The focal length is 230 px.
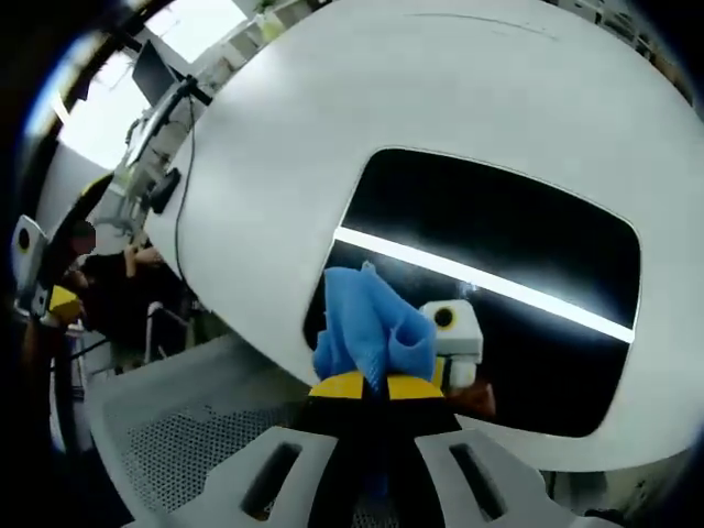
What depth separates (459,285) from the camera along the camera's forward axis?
0.12 meters

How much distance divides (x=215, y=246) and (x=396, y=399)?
0.23 m

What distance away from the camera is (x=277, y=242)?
0.18 m

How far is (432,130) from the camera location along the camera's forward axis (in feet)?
0.51

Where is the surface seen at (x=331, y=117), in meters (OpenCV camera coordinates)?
(-0.032, -0.153, 0.196)

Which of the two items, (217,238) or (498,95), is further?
(217,238)

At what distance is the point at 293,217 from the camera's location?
0.589ft

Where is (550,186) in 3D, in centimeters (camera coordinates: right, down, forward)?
(13.0, -5.8, 11.5)

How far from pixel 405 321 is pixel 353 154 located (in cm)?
13.8

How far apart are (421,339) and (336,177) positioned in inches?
5.33

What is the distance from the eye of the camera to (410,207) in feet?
0.47

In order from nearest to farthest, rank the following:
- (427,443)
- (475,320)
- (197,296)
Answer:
(427,443) < (475,320) < (197,296)

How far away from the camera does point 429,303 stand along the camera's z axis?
0.417 feet

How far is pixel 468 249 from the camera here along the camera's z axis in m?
0.13

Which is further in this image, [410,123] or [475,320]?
[410,123]

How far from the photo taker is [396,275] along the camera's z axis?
13.8 centimetres

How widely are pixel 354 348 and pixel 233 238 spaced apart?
0.560 feet
